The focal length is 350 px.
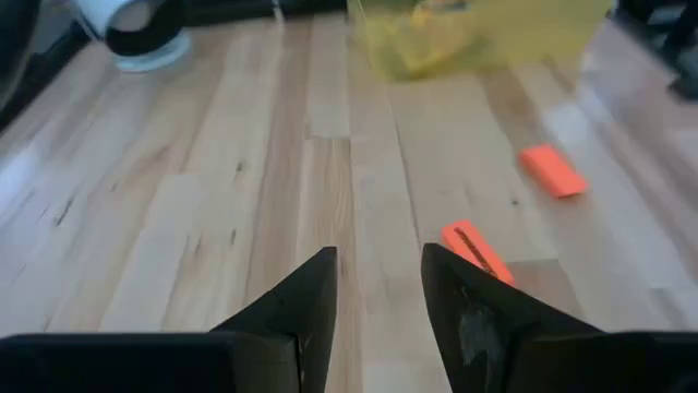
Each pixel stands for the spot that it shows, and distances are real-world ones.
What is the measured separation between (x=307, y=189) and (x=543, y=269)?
185 millimetres

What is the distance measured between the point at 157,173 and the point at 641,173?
414 mm

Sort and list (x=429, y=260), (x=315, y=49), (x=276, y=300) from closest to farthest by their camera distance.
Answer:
1. (x=276, y=300)
2. (x=429, y=260)
3. (x=315, y=49)

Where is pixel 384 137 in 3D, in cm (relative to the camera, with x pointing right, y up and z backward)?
(3.1, 6.0, -33.1)

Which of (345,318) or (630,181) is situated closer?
(345,318)

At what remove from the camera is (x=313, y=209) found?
284 millimetres

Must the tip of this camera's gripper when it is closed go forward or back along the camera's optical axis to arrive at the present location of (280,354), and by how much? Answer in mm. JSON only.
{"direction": "back", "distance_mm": 62}

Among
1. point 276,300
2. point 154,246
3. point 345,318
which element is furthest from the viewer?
point 154,246

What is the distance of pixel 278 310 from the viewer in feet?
0.215

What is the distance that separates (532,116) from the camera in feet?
1.073

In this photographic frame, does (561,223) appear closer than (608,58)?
Yes

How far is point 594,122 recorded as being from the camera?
31.2 centimetres

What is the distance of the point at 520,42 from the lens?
0.363 metres

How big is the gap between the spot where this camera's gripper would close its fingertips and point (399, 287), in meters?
0.131

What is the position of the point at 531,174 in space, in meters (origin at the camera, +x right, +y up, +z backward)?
(0.145, 0.021, -0.282)

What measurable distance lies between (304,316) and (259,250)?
210 millimetres

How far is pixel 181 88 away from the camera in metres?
0.428

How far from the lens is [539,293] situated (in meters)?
0.220

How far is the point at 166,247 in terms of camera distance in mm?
276

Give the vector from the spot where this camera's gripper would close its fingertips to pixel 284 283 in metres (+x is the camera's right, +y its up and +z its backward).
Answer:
(-0.025, 0.001, 0.031)

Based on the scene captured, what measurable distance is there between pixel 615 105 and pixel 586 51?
3.81 inches

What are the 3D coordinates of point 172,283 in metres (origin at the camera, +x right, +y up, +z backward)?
(-0.129, -0.059, -0.254)

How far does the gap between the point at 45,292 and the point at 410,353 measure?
26.9 centimetres

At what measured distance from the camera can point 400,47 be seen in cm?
35.2

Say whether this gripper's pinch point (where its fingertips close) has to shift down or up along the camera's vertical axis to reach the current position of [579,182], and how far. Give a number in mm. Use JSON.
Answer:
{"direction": "up", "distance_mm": 32}

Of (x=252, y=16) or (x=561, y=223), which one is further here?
(x=252, y=16)

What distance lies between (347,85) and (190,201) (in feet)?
0.675
